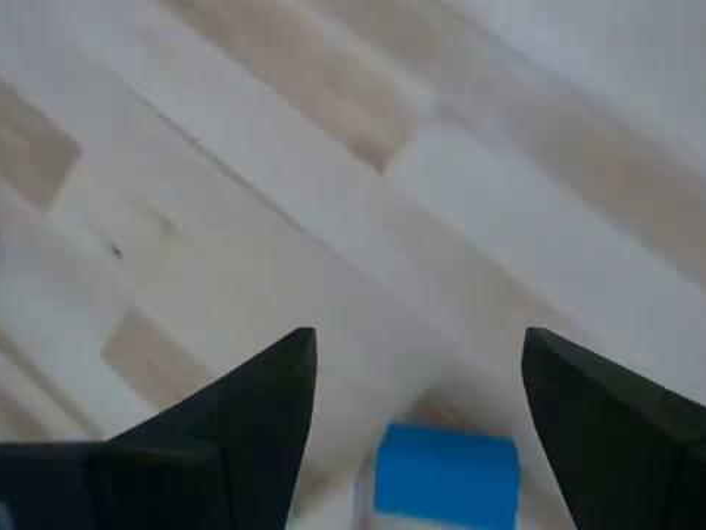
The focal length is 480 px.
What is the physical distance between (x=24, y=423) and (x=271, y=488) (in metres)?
0.293

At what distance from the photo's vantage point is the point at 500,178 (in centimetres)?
21.3

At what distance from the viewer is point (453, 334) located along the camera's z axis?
0.223 m

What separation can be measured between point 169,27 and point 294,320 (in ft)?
0.539

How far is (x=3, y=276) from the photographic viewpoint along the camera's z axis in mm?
291

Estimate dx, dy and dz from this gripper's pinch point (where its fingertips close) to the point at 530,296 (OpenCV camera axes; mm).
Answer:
(64, -6, 104)

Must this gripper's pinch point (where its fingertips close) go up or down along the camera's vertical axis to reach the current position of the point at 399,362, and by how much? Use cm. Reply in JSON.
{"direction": "down", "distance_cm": 2.7}

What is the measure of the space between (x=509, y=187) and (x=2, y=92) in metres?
0.287

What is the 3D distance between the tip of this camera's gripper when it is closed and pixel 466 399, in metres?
0.128

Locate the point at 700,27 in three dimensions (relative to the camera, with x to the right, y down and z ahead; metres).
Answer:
(0.142, -0.097, 0.188)

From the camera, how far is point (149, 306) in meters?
0.266

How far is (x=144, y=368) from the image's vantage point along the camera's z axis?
0.269 meters

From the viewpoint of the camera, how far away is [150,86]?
257 mm

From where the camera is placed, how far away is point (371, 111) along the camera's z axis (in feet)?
0.743

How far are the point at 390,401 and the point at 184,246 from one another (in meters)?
0.134

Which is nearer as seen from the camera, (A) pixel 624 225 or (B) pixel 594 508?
(B) pixel 594 508

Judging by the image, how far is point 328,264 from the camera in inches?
9.32

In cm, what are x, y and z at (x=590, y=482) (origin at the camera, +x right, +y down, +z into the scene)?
(3.9, 3.6, 7.6)

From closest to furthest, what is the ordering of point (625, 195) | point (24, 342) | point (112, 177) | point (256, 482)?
point (256, 482) → point (625, 195) → point (112, 177) → point (24, 342)

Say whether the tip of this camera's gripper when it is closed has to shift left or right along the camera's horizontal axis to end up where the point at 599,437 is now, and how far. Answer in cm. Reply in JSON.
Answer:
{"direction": "right", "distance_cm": 2.3}

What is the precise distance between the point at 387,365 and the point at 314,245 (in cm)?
6.9

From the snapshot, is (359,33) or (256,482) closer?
(256,482)

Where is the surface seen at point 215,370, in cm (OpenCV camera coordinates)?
(-7.3, 5.6, 25.7)

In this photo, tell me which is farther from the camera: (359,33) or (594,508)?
(359,33)

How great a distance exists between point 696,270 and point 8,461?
0.232 m

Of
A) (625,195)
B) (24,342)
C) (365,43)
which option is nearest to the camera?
(625,195)

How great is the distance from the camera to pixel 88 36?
265 mm
